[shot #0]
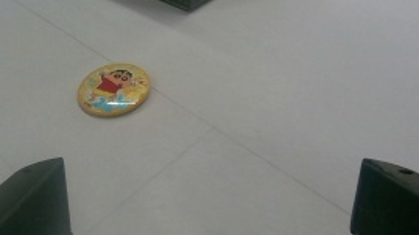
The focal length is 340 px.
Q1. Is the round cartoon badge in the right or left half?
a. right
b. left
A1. b. left

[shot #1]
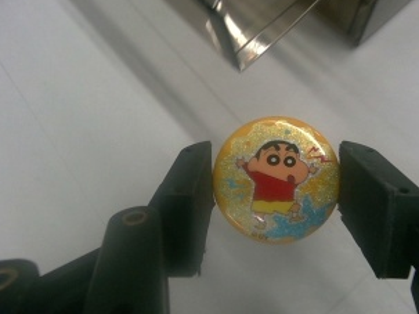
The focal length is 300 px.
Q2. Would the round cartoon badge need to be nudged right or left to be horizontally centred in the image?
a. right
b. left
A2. b. left

